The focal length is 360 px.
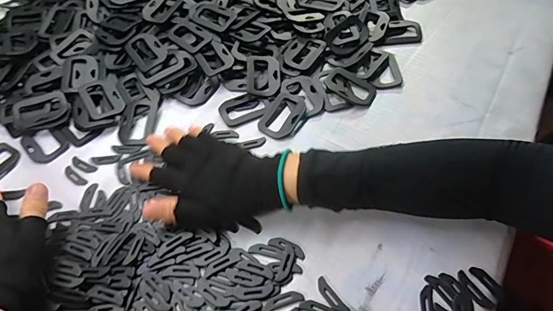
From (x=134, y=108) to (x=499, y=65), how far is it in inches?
18.40

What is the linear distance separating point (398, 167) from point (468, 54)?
10.33 inches

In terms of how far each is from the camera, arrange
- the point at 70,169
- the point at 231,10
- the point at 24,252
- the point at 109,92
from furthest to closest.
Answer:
the point at 231,10 → the point at 109,92 → the point at 70,169 → the point at 24,252

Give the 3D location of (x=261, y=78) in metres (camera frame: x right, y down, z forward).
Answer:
(-0.019, -0.099, 0.462)

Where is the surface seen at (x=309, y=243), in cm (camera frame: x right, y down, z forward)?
(3.1, 8.2, 34.0)

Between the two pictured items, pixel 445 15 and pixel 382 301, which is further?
pixel 445 15

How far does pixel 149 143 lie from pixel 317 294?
244 millimetres

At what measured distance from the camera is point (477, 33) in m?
0.49

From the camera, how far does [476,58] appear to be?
0.47 meters

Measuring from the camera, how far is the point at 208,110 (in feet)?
1.46

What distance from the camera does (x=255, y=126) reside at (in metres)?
0.42

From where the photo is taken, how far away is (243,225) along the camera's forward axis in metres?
0.35

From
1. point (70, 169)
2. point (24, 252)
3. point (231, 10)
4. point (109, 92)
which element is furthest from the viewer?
point (231, 10)

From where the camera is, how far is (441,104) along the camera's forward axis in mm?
428

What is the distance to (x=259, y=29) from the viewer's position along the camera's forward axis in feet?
1.60

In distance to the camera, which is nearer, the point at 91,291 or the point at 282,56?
the point at 91,291

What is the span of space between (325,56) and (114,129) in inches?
11.17

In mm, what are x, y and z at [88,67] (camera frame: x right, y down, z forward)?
(-252, -118, 480)

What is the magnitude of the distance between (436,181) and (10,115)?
1.601 feet

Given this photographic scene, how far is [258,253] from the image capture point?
1.106ft

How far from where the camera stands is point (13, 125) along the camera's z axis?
44.4 cm

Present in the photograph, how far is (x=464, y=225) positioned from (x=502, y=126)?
5.85 inches

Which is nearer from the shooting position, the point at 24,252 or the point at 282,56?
the point at 24,252
